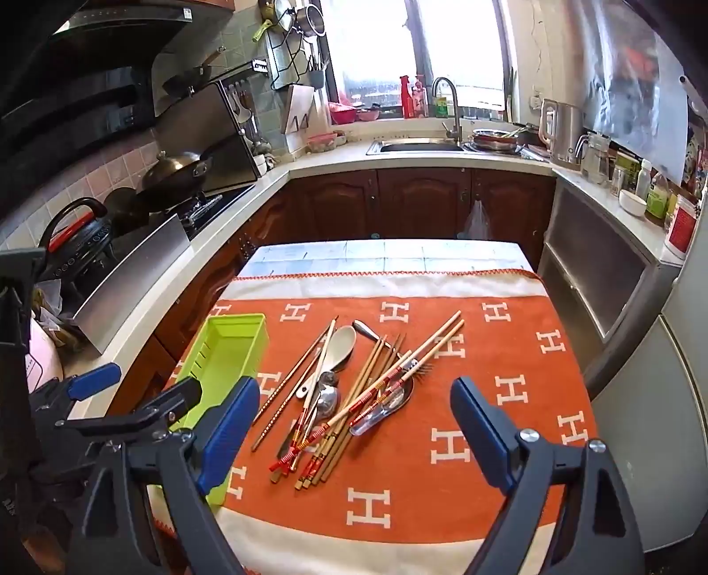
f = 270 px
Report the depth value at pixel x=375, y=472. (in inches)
10.2 inches
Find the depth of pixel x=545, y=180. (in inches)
31.4 inches
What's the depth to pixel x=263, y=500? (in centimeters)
24.1 centimeters
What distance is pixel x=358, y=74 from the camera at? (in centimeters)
113.5 centimeters
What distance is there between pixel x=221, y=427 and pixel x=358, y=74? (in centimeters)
172.4 centimeters
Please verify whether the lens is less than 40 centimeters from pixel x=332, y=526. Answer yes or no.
yes
